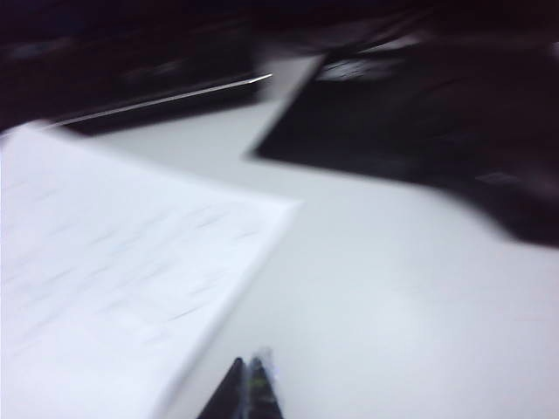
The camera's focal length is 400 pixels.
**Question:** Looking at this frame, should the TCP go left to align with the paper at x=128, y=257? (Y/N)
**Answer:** Y.

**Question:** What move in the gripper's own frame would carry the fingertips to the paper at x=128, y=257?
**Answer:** Left by 10.2 cm, down by 9.1 cm, forward by 15.2 cm.

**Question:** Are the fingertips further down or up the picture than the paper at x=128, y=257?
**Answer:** Down.

